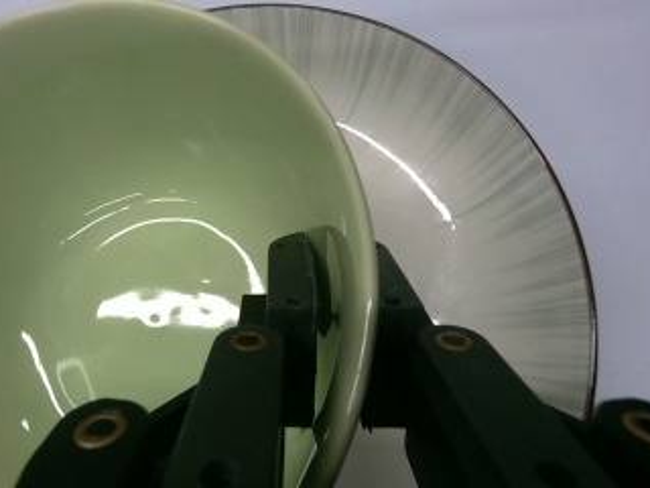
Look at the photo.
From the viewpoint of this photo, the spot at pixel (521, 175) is 11.7 cm away.
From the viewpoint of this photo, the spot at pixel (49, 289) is 10.9 cm away.
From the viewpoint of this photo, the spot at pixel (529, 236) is 11.5 cm away.
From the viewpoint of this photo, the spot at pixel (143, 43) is 8.3 cm away.
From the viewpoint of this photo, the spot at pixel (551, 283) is 11.0 cm away.
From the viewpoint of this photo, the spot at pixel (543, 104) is 14.9 cm away.
